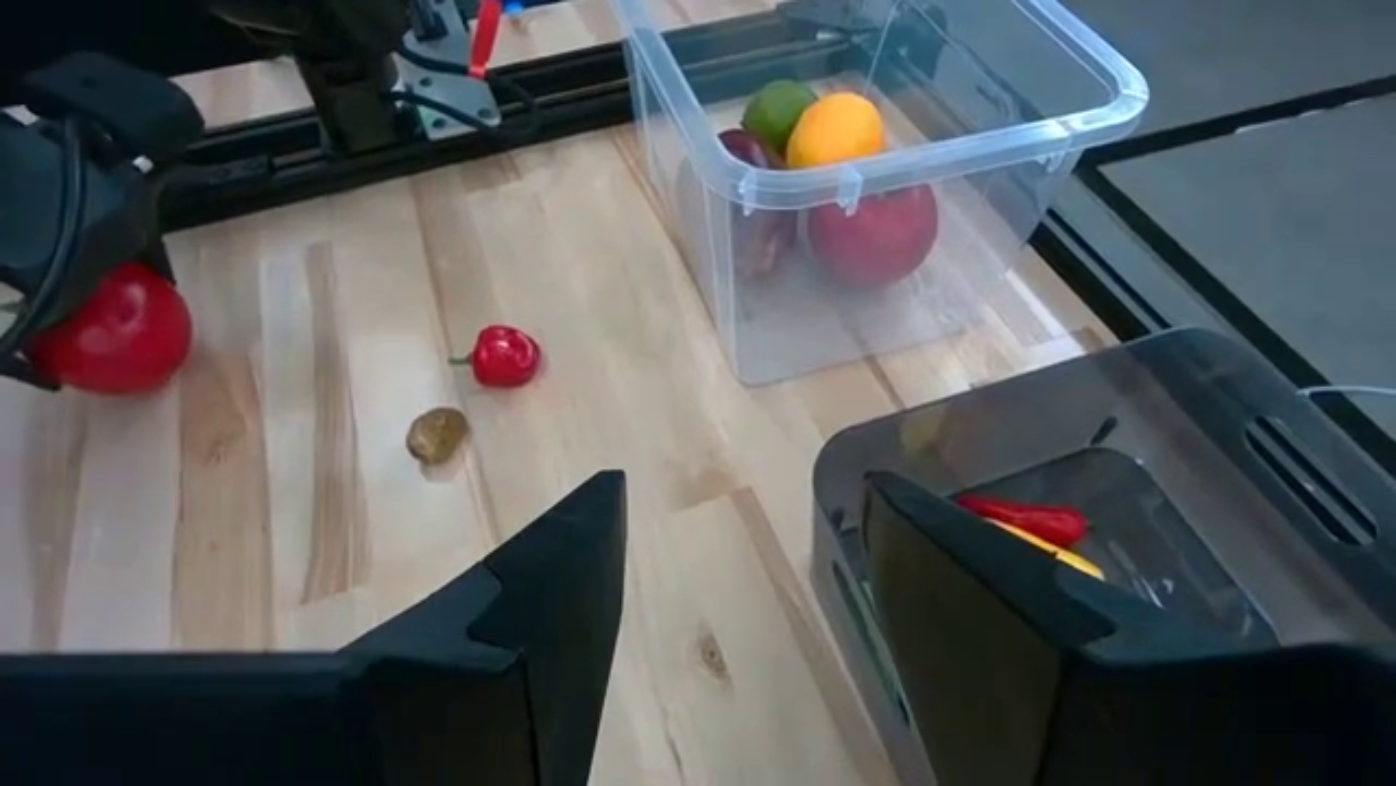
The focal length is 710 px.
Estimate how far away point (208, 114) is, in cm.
52.3
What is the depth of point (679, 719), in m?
0.283
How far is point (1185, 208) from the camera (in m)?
1.738
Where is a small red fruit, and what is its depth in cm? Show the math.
Location: (869, 243)
Edges: (817, 252), (937, 228)
Span in pixels = √((937 - 817)² + (252 - 228)²) = 122 px
Physical span ≈ 5.4 cm
Depth = focal length · physical span / span in pixels = 710 · 5.4 / 122 = 31.4 cm
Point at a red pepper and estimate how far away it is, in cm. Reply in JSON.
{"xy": [1058, 525], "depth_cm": 31.1}
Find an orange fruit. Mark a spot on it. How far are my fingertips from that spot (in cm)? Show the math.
Where the fingertips would meet: at (762, 509), depth ≈ 10.9 cm
Orange fruit: at (836, 134), depth ≈ 41.5 cm
Forward = object depth - fingertip depth = 41.5 - 10.9 = 30.6 cm
Right of the fingertips ≈ 7.3 cm
Down from the fingertips ≈ -16.8 cm
Straight-line distance = √(forward² + right² + down²) = √(30.6² + 7.3² + (-16.8)²) = 35.7 cm
